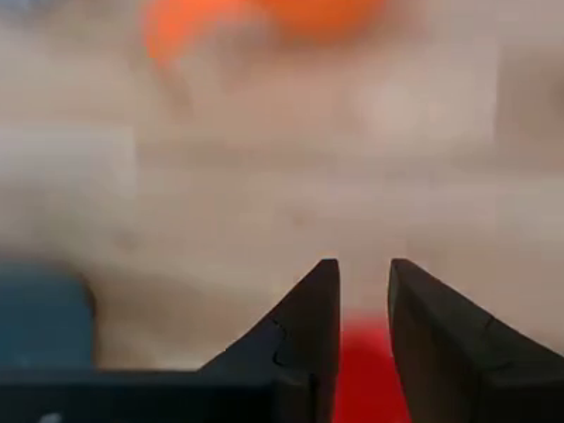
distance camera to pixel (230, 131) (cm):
27.7
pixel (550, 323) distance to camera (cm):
20.3
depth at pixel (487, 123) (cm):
21.5
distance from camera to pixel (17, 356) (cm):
25.9
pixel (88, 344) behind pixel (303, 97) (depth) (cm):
5.2
